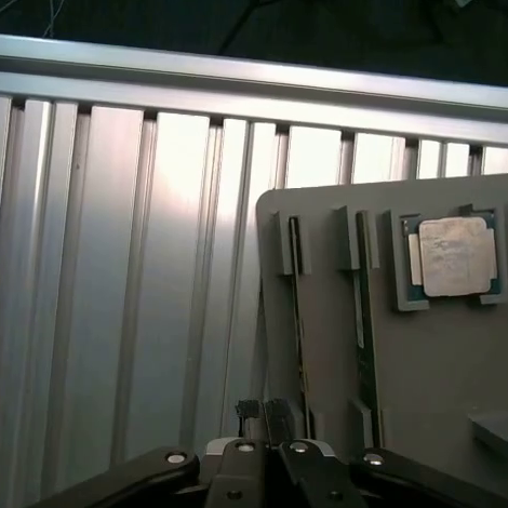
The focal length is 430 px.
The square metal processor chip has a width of 1.7 inches.
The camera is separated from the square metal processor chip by 9.3 inches.
